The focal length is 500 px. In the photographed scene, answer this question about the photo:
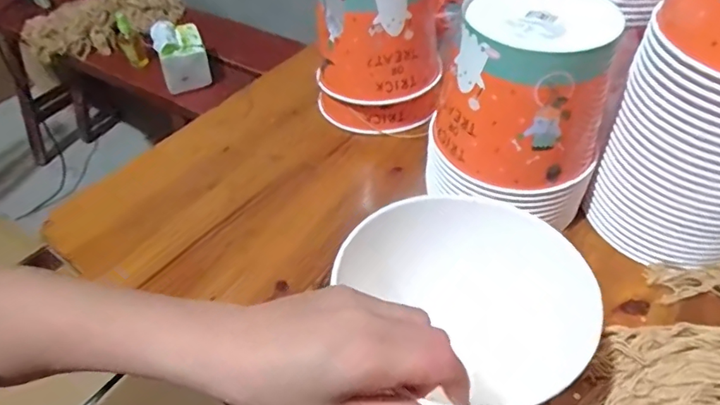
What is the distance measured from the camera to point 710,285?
0.460 metres

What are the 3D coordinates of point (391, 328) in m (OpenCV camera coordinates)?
(0.016, 0.065, 0.256)

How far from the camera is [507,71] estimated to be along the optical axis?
1.287 ft

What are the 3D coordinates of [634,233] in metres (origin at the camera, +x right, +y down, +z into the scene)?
(0.271, 0.031, 0.490)

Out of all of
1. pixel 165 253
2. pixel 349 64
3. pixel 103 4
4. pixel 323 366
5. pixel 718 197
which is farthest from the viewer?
pixel 103 4

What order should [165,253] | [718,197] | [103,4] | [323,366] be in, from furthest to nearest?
[103,4] → [165,253] → [718,197] → [323,366]

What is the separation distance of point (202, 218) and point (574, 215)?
15.93 inches

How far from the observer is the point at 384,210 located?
1.206 ft

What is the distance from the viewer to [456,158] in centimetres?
47.9

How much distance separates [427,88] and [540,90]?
226 millimetres

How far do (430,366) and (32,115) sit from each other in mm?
1909

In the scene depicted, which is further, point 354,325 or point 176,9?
point 176,9

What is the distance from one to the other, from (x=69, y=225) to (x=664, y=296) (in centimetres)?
62.0

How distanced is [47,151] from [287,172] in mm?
1763

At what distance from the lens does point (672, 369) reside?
38.4 centimetres

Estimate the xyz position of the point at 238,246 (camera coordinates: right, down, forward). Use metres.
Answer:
(-0.128, 0.046, 0.531)

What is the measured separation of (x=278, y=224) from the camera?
552 mm

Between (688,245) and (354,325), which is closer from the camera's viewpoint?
(354,325)

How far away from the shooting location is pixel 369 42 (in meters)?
0.555

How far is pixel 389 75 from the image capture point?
58.0 centimetres

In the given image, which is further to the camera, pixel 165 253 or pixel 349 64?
pixel 349 64

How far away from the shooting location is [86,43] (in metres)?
1.224

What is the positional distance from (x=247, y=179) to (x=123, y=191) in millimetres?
147
